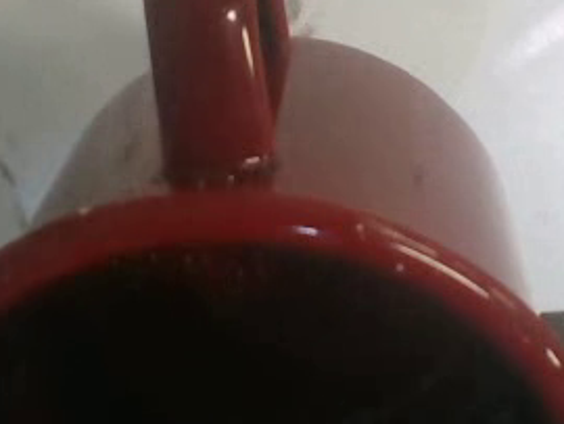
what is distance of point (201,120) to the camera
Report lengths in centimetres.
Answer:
roughly 12.9 centimetres
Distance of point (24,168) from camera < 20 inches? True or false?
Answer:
true
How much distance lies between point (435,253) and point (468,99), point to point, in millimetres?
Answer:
roughly 200 millimetres
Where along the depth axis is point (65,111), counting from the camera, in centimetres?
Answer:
roughly 31.5 centimetres
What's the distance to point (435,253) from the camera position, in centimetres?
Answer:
roughly 12.6 centimetres
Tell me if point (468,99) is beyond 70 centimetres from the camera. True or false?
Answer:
false
